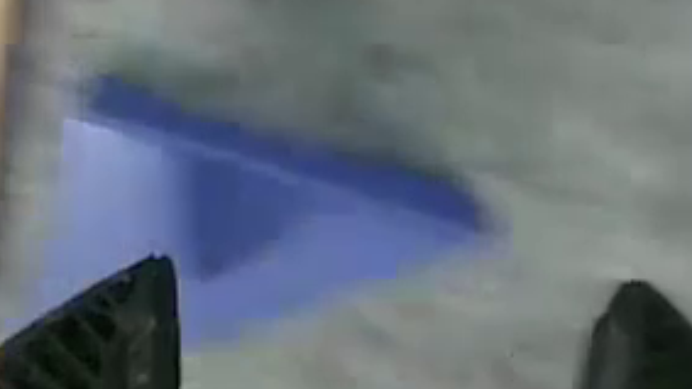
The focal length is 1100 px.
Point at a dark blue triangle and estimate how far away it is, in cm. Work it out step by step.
Position in the image: (250, 209)
Edge pixels: (55, 195), (400, 275)
Span in the image = sqrt((400 - 55)^2 + (275 - 195)^2) = 354 px
Physical span: about 4.1 cm
Depth = focal length * physical span / span in the image = 1100 * 4.1 / 354 = 12.7 cm
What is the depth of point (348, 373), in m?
0.147
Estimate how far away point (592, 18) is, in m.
0.117
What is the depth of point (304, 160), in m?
0.124
